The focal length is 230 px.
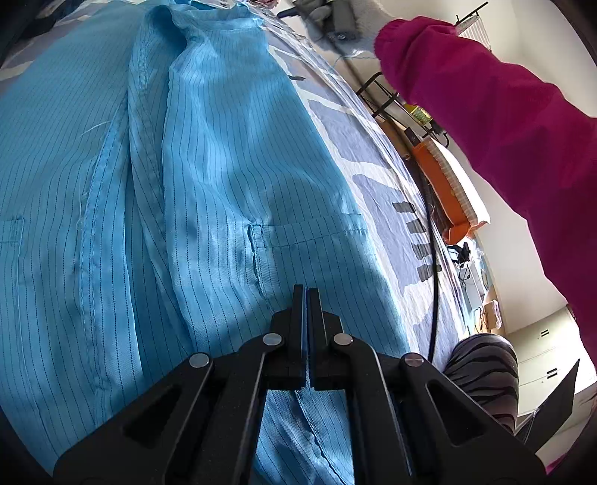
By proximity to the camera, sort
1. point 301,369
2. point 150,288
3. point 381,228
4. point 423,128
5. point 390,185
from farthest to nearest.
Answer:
point 423,128, point 390,185, point 381,228, point 150,288, point 301,369

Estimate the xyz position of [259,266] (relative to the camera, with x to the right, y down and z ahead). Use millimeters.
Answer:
(-20, 15, 122)

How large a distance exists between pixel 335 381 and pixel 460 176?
5.889ft

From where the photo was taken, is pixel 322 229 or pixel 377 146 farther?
pixel 377 146

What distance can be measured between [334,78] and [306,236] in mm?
499

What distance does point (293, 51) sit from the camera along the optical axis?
0.42 m

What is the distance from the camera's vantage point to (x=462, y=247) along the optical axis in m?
1.24

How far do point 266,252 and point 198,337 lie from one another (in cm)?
6.0

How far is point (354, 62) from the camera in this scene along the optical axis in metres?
1.49

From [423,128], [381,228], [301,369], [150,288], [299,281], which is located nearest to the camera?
[301,369]

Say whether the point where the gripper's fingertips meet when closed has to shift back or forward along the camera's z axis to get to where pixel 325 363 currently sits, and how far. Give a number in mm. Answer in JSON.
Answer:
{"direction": "back", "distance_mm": 61}

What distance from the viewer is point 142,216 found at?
99mm

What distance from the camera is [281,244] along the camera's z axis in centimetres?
13.3

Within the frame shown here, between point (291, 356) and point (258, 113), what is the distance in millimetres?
189

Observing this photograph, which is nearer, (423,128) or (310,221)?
(310,221)

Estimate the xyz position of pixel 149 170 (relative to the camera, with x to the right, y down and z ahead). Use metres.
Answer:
(-0.085, -0.039, 0.109)

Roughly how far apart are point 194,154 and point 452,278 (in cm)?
36.3

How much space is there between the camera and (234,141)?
0.16m

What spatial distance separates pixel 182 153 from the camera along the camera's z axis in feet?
0.38

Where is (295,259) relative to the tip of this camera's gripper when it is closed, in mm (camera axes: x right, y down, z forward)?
(-1, -22, 1)

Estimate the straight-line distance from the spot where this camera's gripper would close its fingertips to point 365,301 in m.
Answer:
0.04

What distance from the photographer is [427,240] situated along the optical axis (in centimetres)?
28.9

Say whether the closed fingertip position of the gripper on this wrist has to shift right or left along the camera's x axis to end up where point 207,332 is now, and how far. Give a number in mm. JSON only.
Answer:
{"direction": "left", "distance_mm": 40}

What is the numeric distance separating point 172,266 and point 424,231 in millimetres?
313

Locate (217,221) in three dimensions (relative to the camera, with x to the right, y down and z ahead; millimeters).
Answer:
(-40, -8, 112)

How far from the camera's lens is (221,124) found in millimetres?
157

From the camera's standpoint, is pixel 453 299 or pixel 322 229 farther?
pixel 453 299
